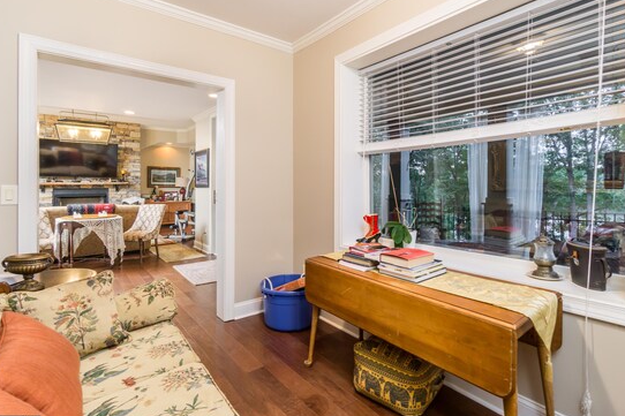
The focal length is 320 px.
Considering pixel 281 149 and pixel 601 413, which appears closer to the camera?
pixel 601 413

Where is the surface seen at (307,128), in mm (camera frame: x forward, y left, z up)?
(3020, 40, 751)

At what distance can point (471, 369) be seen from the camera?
126 cm

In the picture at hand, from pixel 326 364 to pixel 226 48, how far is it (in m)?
2.66

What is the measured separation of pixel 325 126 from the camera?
2.79 m

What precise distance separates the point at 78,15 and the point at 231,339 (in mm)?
2530

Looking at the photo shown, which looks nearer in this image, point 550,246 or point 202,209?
point 550,246

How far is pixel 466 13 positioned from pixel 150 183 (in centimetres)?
826

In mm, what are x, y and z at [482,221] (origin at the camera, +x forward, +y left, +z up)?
(2012, -1096, -87)

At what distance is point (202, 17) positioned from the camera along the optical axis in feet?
8.76

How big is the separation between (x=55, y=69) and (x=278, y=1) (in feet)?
11.1

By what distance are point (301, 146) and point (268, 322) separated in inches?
62.8

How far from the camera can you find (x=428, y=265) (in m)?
1.72

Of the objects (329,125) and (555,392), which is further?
(329,125)

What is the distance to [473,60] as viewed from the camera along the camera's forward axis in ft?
6.24

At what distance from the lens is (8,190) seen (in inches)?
81.7

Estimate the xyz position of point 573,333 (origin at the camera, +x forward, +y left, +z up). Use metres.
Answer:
(1.42, -1.19, -0.57)

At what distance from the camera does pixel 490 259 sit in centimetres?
190

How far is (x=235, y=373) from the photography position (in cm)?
217

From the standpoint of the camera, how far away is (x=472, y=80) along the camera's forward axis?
191 cm

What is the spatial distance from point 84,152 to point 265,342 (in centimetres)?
675

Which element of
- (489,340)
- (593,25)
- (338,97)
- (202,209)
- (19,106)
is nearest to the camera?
(489,340)

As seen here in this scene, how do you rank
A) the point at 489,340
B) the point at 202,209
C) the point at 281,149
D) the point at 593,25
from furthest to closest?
the point at 202,209
the point at 281,149
the point at 593,25
the point at 489,340
